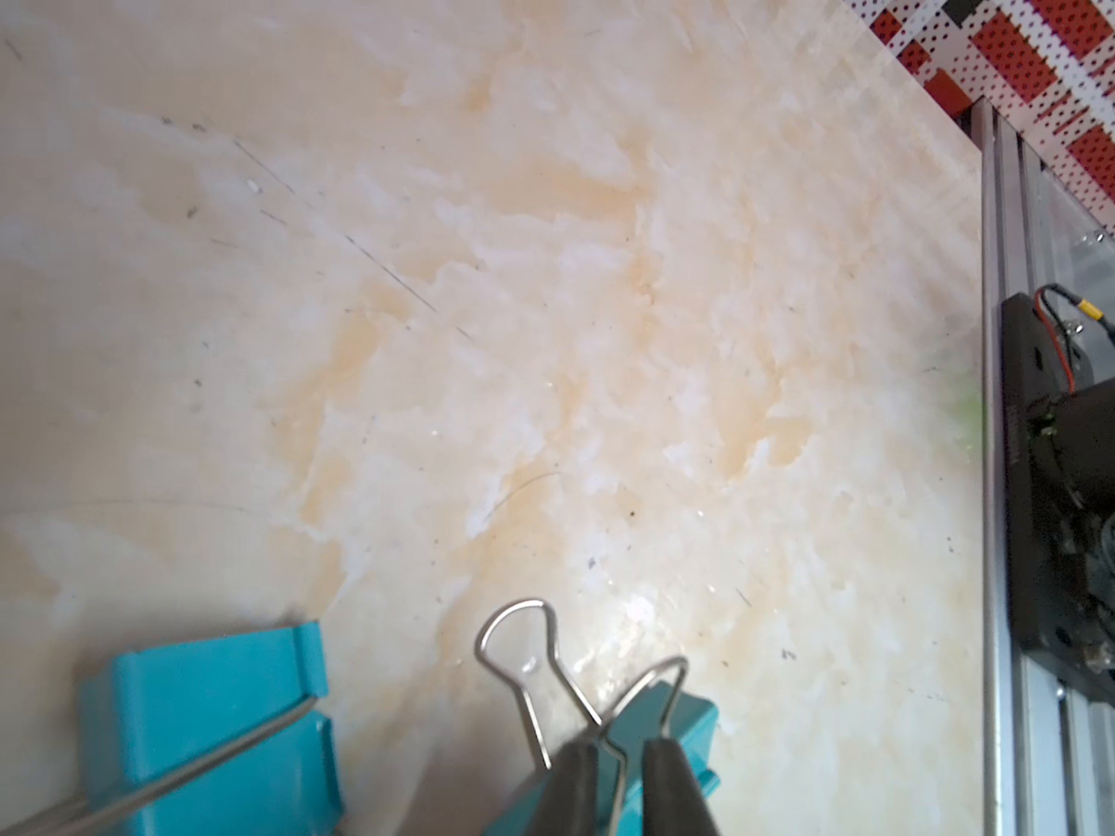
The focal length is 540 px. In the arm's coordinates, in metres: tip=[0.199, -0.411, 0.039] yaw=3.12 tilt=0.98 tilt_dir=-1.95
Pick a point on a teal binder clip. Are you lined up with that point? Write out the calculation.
Teal binder clip: pixel (693, 722)
Spot straight below the gripper: (556, 764)
Offset right in the image ~ 0.024 m
Offset up in the image ~ 0.008 m
Image right, in the arm's axes = (cos(yaw), sin(yaw)) = (cos(3.12), sin(3.12)) = (-1.000, 0.022)
Image up, in the arm's axes = (-sin(yaw), cos(yaw)) = (-0.022, -1.000)
Move = offset right * image right + offset up * image up = 0.024 * (-1.000, 0.022) + 0.008 * (-0.022, -1.000) = (-0.024, -0.007) m
New position = tip + move = (0.199, -0.411) + (-0.024, -0.007) = (0.175, -0.418) m
Distance to move = sqrt((-0.024)**2 + (-0.007)**2) = 0.025 m
Lined up (within 0.02 m)? 0.025 >= 0.02, so no
